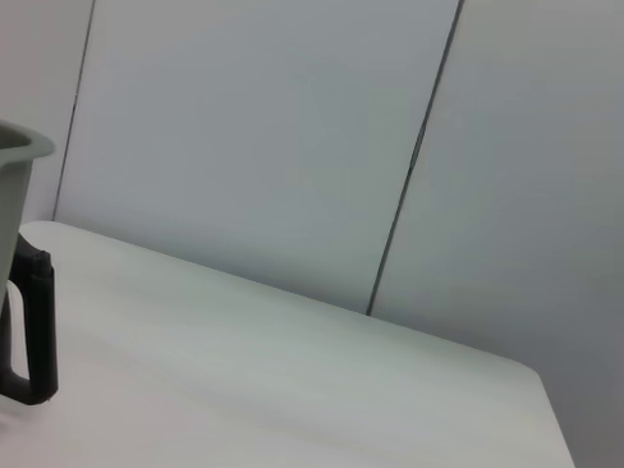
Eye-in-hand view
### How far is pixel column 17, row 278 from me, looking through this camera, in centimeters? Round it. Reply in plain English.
Pixel column 17, row 278 appears at a camera distance of 44 centimeters.

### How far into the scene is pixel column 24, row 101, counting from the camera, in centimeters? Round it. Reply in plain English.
From the lens, pixel column 24, row 101 is about 79 centimeters away.

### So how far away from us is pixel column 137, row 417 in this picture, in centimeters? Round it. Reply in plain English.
Relative to the camera, pixel column 137, row 417 sits at a depth of 52 centimeters.

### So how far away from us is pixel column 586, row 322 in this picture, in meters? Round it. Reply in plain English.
The estimated depth of pixel column 586, row 322 from the camera is 0.86 meters.

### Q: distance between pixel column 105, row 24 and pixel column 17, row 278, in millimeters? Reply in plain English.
From pixel column 105, row 24 to pixel column 17, row 278 it is 506 millimeters.

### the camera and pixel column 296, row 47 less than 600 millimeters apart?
No.

